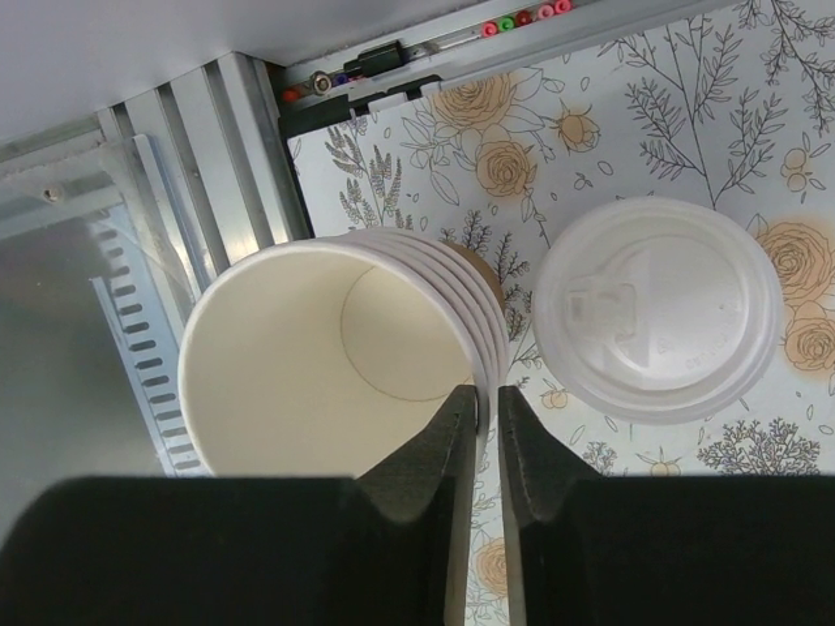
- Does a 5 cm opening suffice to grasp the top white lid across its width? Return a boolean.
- false
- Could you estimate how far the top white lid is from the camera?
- The depth is 23 cm.
